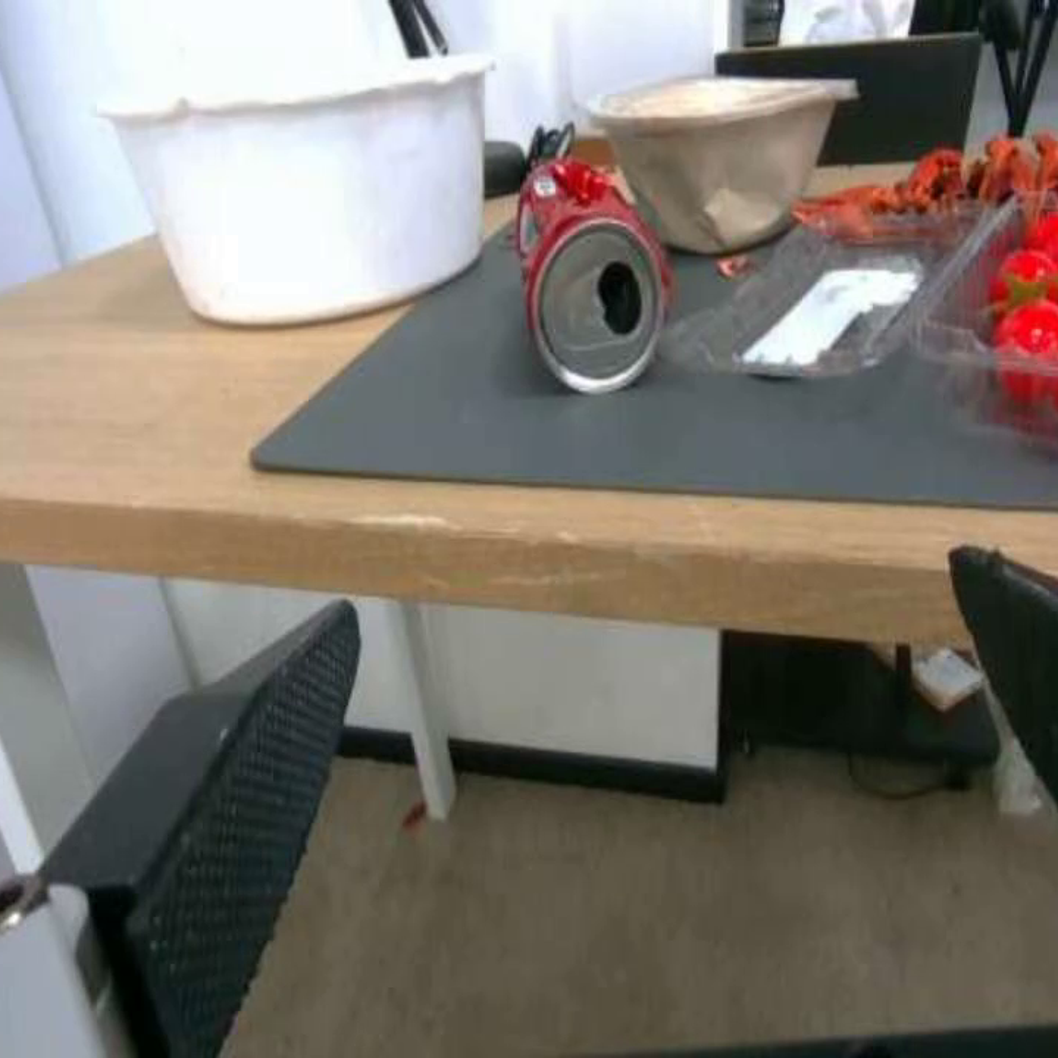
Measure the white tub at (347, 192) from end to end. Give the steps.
Actual span: about 18.4 cm
Edge pixels: (155, 219), (481, 174)
Span in the image = sqrt((481 - 155)^2 + (219 - 174)^2) = 329 px
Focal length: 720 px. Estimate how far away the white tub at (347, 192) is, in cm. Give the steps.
Depth = focal length * actual span / span in the image = 720 * 18.4 / 329 = 40.3 cm
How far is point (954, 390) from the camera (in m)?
0.240
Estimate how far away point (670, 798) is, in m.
1.163
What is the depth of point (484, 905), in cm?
105.4
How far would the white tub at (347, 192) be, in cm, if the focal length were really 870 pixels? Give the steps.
Depth = focal length * actual span / span in the image = 870 * 18.4 / 329 = 48.7 cm
